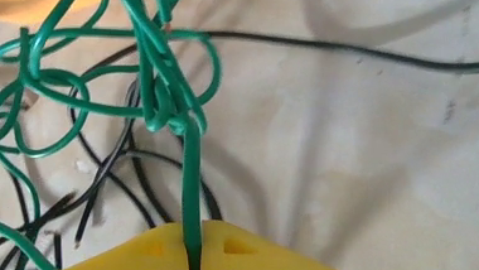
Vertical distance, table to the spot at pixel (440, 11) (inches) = 0.0
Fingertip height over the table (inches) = 3.8
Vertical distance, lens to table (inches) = 7.1
